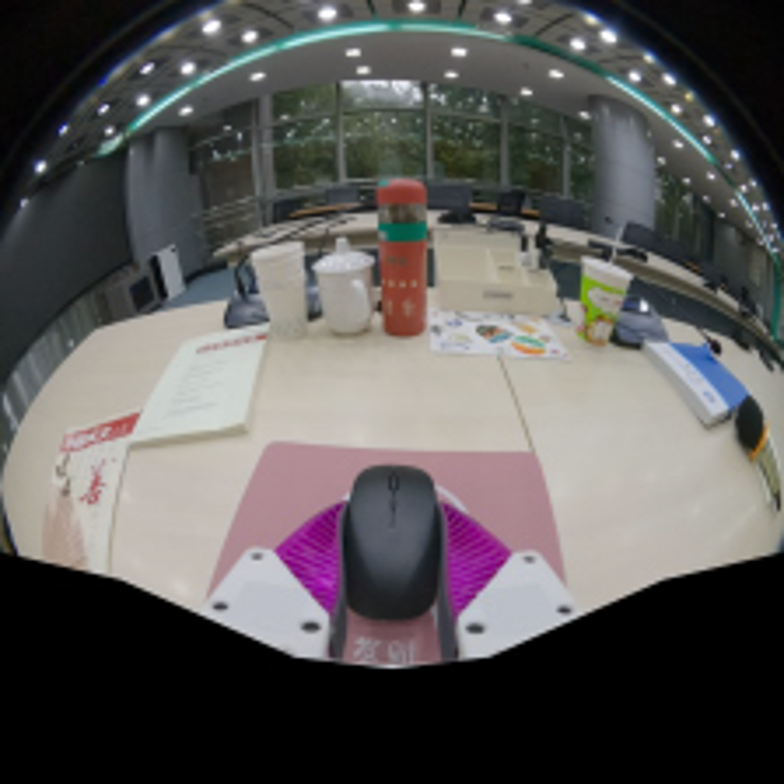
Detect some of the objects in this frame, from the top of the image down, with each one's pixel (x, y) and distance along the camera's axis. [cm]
1. red thermos bottle: [404, 201]; 33.2 cm
2. white paper cup: [281, 260]; 37.8 cm
3. white lidded mug: [344, 274]; 38.3 cm
4. white paper cup: [603, 285]; 34.6 cm
5. white paper cup: [285, 299]; 41.7 cm
6. sticker sheet: [519, 337]; 44.0 cm
7. white paper booklet: [204, 390]; 34.4 cm
8. pink mouse pad: [292, 484]; 24.7 cm

